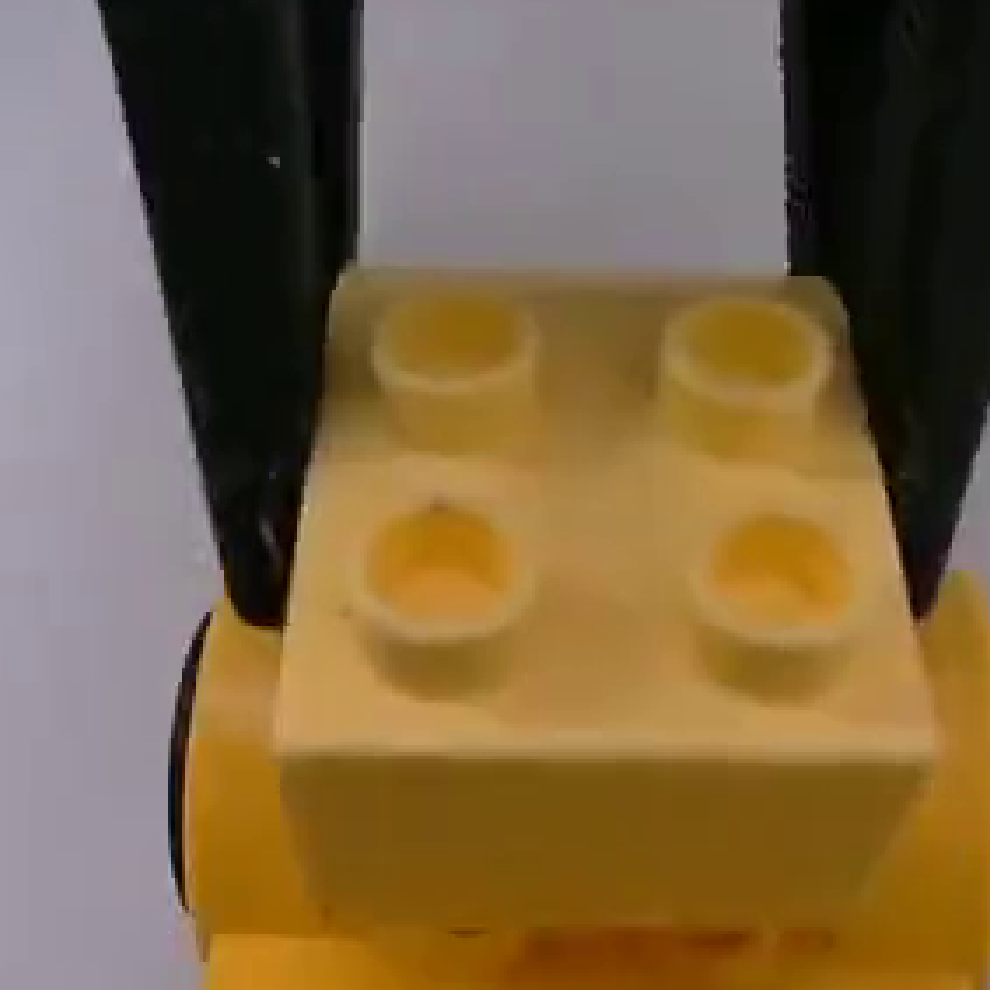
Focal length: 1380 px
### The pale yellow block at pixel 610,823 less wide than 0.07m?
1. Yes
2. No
1

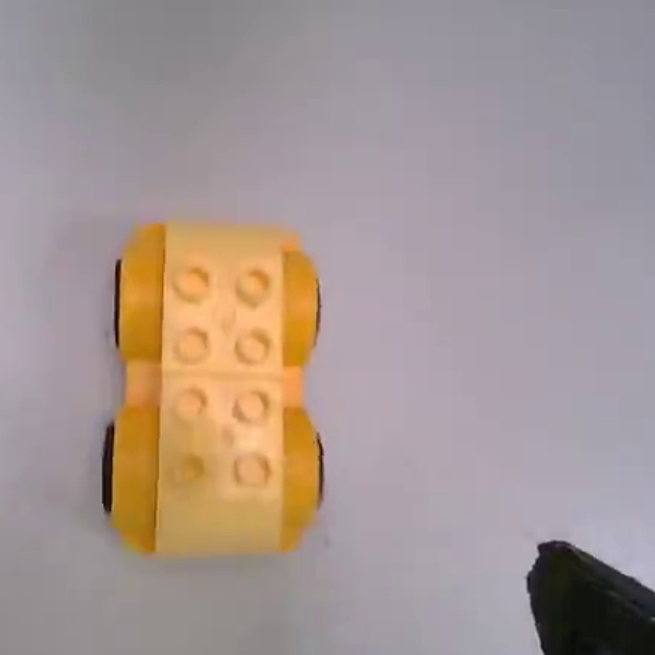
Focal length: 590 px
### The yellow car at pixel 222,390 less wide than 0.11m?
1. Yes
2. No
1

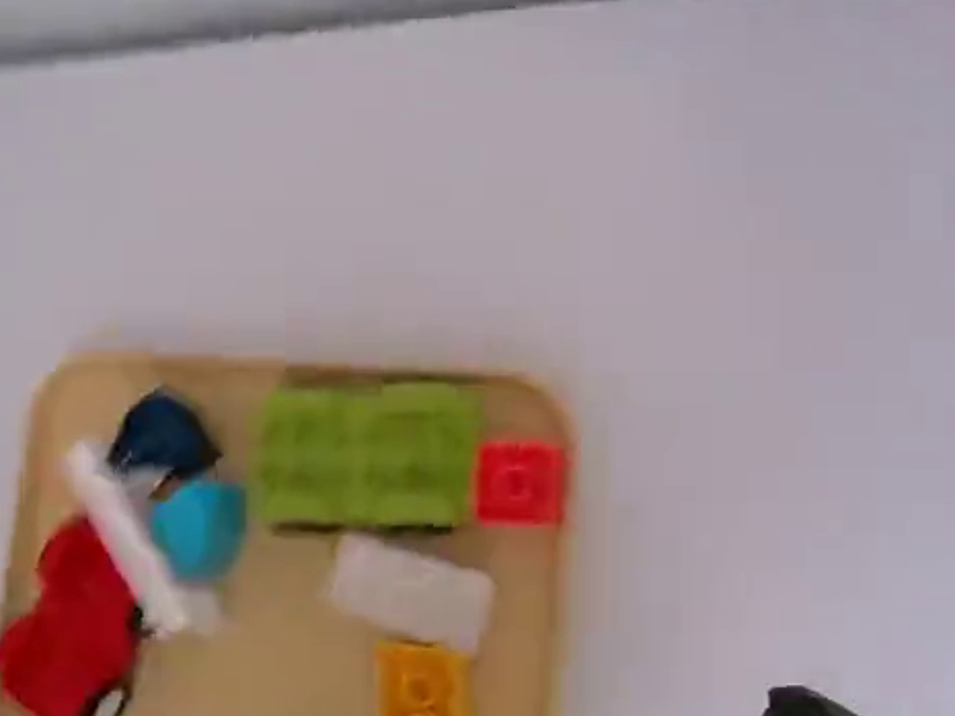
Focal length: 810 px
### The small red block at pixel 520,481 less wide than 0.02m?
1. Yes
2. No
2

